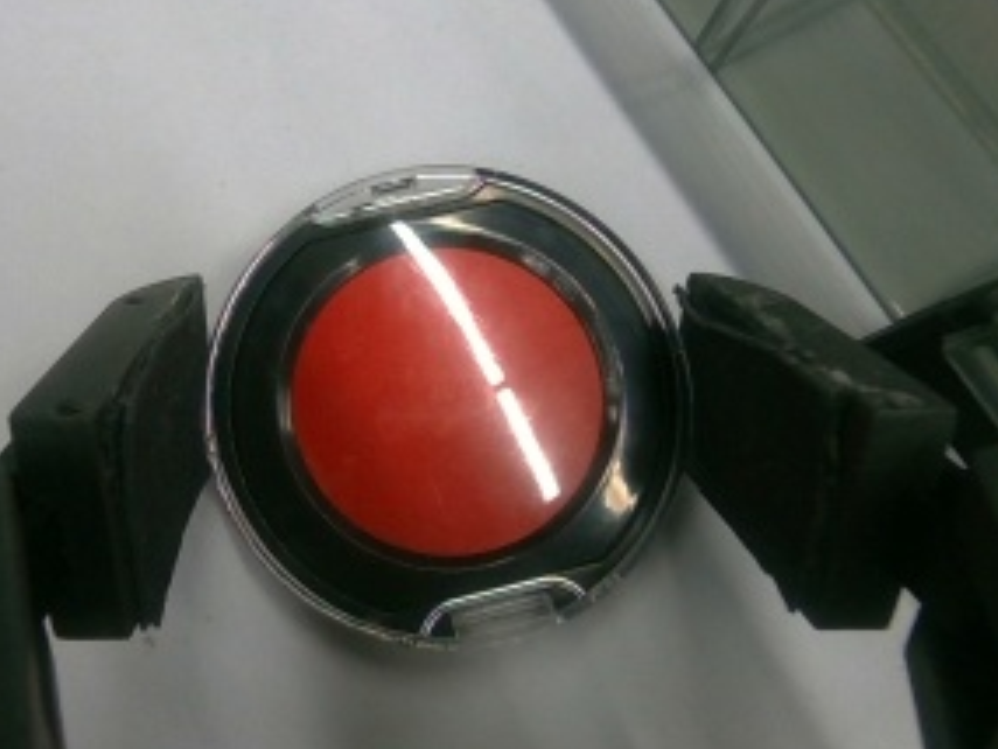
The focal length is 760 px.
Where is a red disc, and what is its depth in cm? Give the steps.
Position in the image: (446, 400)
Opposite edges: (300, 359), (596, 444)
Size in the image = √((596 - 300)² + (444 - 359)²) = 308 px
Physical size ≈ 3.4 cm
Distance = focal length · physical size / size in the image = 760 · 3.4 / 308 = 8.4 cm
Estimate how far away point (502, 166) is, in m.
0.111
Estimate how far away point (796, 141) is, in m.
0.103
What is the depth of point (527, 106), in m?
0.113
